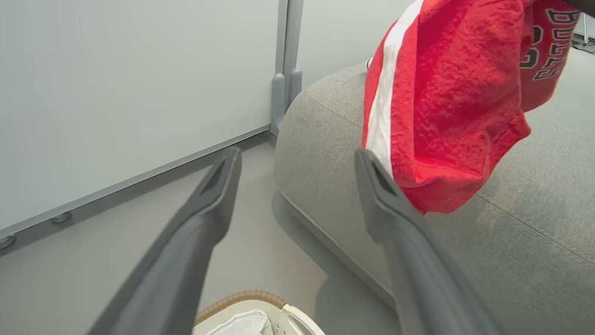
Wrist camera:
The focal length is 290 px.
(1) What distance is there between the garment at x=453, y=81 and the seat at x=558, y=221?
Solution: About 9.3 inches.
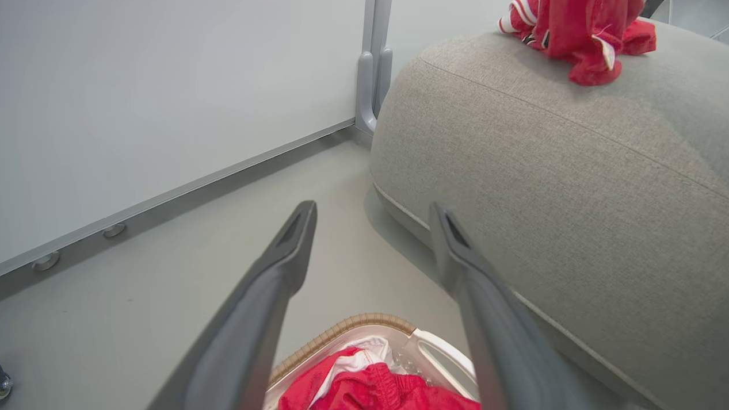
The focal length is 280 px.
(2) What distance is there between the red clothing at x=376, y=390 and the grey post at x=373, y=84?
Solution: About 25.2 inches.
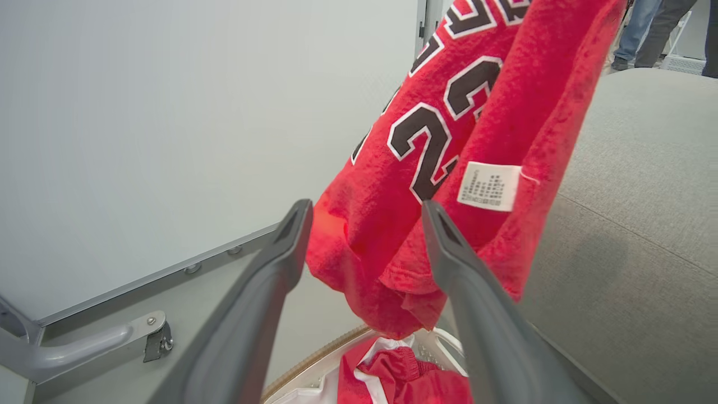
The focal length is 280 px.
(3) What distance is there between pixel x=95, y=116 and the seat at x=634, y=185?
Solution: About 30.5 inches.
